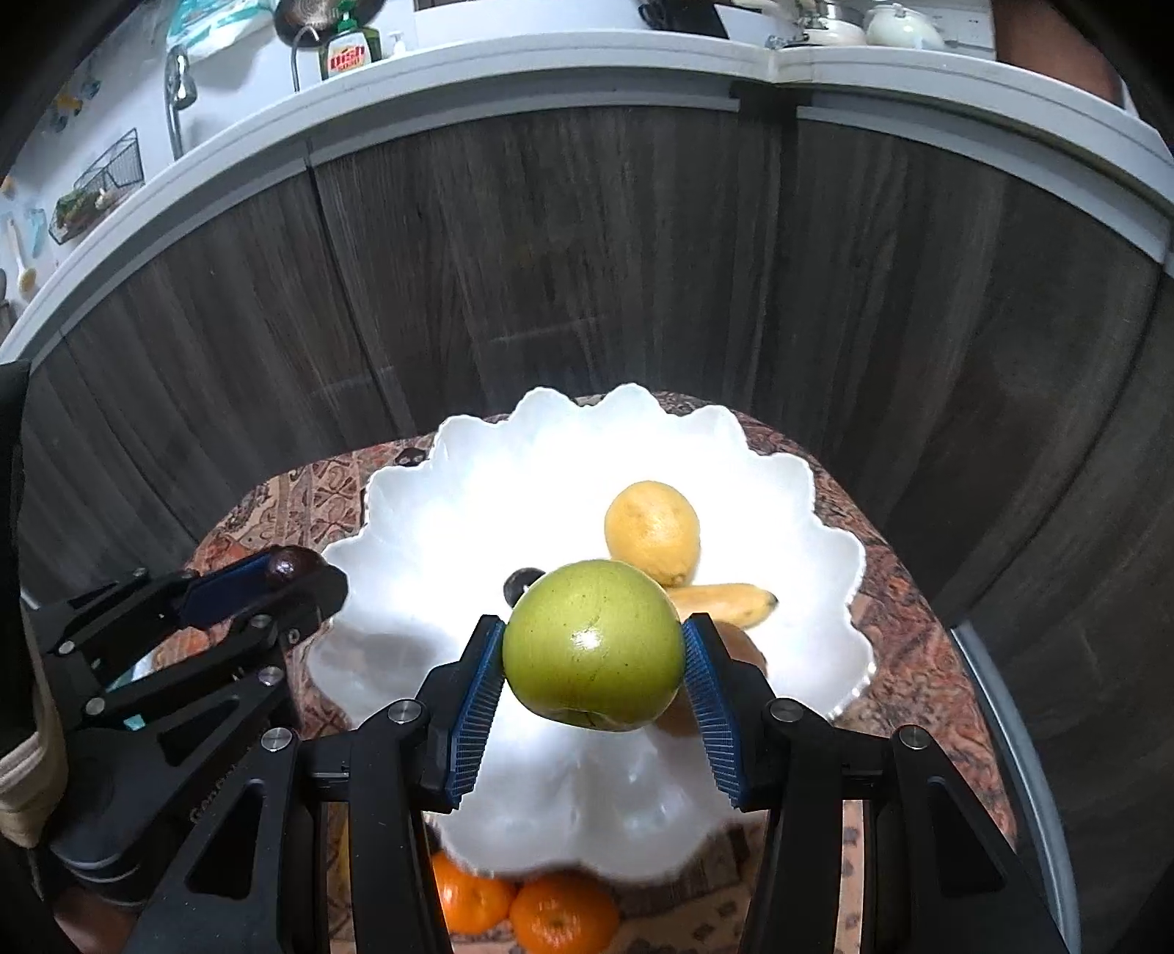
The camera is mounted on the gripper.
**Question:** Do you think the white scalloped bowl at (519, 492) or the large round green apple at (593, 650) is closer to the camera? Tell me briefly.
**Answer:** The large round green apple is nearer.

**Question:** Estimate depth: the lemon at (650, 525). Tell me briefly.
**Answer:** About 9 in from the camera.

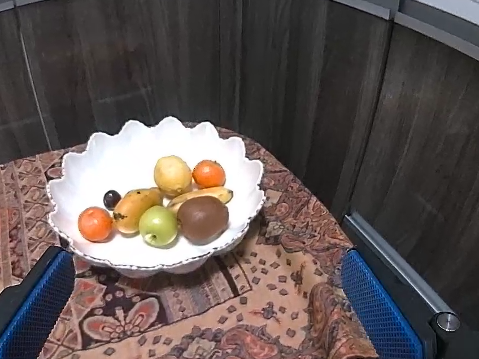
**Question:** Estimate depth: the white scalloped bowl at (118, 161). Tell me briefly.
**Answer:** About 21 in from the camera.

